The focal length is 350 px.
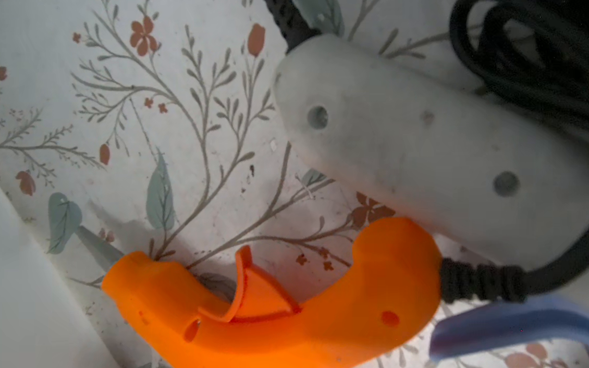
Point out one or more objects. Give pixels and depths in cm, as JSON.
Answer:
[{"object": "orange glue gun", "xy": [286, 323], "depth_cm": 11.6}, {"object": "dirty white handle", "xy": [437, 155], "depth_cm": 8.4}]

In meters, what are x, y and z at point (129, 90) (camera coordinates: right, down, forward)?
(-0.065, -0.035, 0.152)

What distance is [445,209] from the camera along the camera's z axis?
0.086 meters

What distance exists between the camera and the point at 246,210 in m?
0.142

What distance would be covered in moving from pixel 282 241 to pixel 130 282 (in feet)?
0.198

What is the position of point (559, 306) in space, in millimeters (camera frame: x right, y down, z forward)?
(70, 30, 84)

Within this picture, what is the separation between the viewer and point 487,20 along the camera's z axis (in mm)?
87

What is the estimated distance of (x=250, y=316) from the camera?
128mm

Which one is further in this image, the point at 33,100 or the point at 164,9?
the point at 33,100

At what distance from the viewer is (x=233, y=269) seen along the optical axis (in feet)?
0.493

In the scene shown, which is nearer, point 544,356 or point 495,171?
point 495,171

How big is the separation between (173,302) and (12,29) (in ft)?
0.435

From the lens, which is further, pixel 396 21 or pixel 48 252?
pixel 48 252

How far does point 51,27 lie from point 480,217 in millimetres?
180

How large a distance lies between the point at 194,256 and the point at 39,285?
7.9 cm

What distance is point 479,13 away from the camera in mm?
98

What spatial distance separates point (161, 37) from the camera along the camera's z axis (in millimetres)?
142

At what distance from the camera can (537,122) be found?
7.7 centimetres
